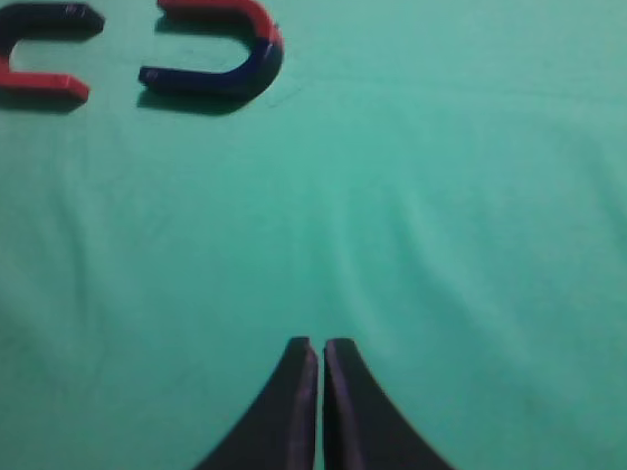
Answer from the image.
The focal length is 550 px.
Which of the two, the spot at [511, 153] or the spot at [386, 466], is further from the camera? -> My answer is the spot at [511, 153].
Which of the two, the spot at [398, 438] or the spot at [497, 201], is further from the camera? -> My answer is the spot at [497, 201].
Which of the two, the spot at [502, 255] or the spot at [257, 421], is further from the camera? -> My answer is the spot at [502, 255].
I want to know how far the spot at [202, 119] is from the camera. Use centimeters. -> 33.9 cm.
